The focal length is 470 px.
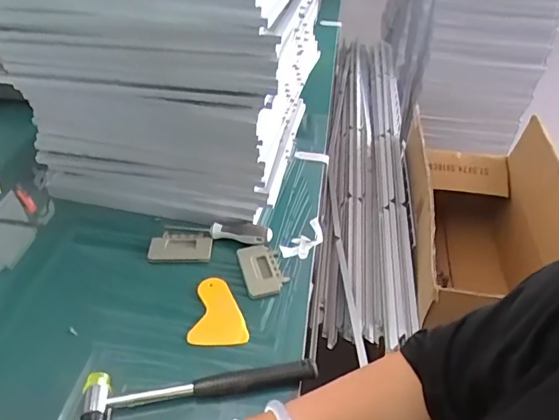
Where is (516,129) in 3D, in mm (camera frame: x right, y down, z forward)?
(738, -251, 1462)

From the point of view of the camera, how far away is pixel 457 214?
1.121 metres

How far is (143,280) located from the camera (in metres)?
0.808

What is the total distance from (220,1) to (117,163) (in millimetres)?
309

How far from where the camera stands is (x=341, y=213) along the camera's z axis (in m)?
0.975

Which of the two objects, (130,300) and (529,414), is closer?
(529,414)

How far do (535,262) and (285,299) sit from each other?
702 millimetres

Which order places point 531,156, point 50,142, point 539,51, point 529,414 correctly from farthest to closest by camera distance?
point 539,51 → point 531,156 → point 50,142 → point 529,414

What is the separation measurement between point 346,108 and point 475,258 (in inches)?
20.69

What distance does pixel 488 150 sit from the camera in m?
1.552

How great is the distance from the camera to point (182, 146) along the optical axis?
2.032 ft

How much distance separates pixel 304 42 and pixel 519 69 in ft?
3.313

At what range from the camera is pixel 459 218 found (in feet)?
3.708

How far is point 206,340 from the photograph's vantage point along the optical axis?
552 millimetres

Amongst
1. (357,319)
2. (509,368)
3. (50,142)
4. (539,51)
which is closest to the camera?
(509,368)

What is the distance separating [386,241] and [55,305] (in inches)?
24.65

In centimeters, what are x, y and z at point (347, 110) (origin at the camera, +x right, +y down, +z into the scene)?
(19.0, -27.8, 131.4)

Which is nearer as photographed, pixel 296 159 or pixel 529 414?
pixel 529 414

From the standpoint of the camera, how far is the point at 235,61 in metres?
0.502

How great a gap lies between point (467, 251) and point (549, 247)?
213 millimetres

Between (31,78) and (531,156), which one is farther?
(531,156)

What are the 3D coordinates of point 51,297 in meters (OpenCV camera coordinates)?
(-0.401, 0.153, 0.826)

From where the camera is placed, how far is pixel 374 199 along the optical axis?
0.985 meters
